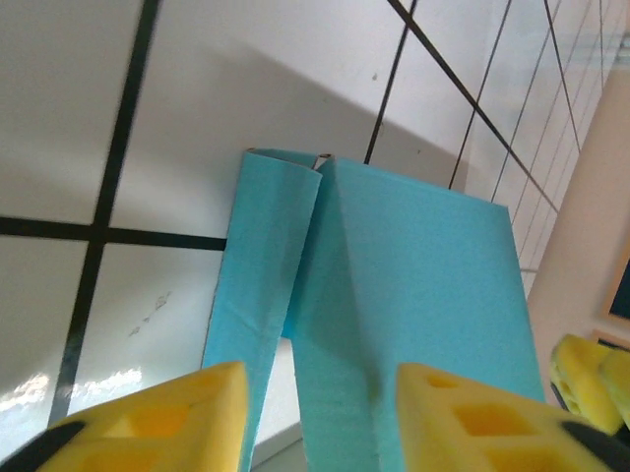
From where this photo was taken, how far away is the spot at pixel (x=206, y=207)? Answer in centimeters. Roughly is fine. Leave out the unit. 11
The spot at pixel (x=580, y=289) vs the spot at pixel (x=121, y=22): is the first one nearer the camera? No.
The spot at pixel (x=565, y=244) vs the spot at pixel (x=60, y=265): how much deeper into the scene is the first? Answer in centimeters. Roughly is fine. Leave out the unit. 56
How far back from the lens is the spot at pixel (x=340, y=407)? Answer in centimeters. Roughly is fine. Leave out the unit. 11
